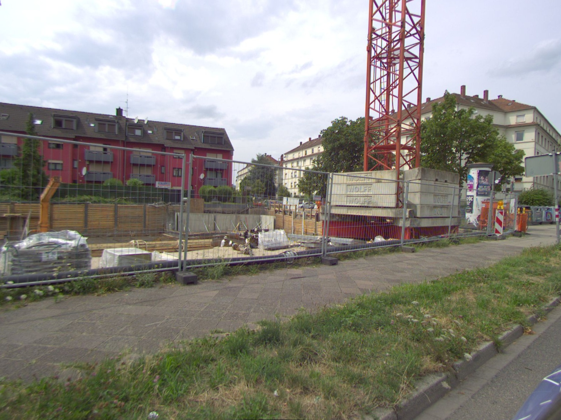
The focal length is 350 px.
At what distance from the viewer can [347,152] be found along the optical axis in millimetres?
35101

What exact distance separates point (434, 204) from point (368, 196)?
9.36 feet

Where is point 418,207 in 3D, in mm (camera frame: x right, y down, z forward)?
(5923, -133, 15008)

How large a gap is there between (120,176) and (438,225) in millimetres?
45699

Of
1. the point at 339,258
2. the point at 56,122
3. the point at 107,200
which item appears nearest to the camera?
the point at 339,258

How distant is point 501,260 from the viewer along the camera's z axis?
28.2ft

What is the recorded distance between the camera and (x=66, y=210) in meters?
34.3

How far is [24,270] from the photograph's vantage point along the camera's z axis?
17.9 feet

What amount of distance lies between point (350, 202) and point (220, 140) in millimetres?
44407

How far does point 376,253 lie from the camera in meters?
9.10

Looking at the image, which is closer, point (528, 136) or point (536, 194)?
point (536, 194)

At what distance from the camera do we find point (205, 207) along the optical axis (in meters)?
45.4

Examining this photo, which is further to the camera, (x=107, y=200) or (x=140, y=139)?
(x=140, y=139)

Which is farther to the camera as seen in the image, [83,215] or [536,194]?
[536,194]

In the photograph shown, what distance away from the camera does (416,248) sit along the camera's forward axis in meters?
10.1

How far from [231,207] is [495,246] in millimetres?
39061

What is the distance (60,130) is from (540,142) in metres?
70.1

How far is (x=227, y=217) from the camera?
46830 mm

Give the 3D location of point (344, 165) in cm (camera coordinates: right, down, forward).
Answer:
(636, -426, 3443)

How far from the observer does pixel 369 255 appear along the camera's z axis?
345 inches

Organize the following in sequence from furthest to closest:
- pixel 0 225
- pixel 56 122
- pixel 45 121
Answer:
1. pixel 56 122
2. pixel 45 121
3. pixel 0 225

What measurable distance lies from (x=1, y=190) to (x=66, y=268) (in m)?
38.6

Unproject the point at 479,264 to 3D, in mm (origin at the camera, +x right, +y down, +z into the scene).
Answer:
(4461, 1176, 7876)
